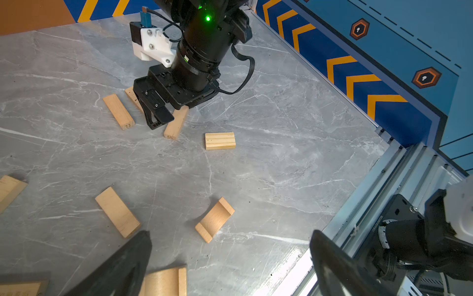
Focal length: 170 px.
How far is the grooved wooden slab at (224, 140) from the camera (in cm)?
33.4
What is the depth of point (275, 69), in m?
0.483
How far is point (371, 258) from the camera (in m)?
0.291
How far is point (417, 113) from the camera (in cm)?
43.5
